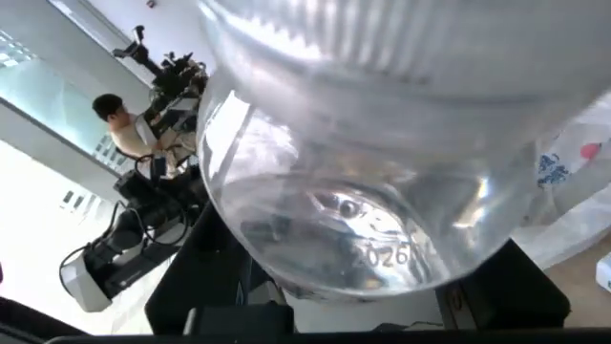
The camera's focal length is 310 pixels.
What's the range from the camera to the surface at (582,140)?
499 millimetres
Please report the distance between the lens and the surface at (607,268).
368 millimetres
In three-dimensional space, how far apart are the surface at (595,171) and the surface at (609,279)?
212 millimetres
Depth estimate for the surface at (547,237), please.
430 millimetres
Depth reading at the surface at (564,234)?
415 millimetres
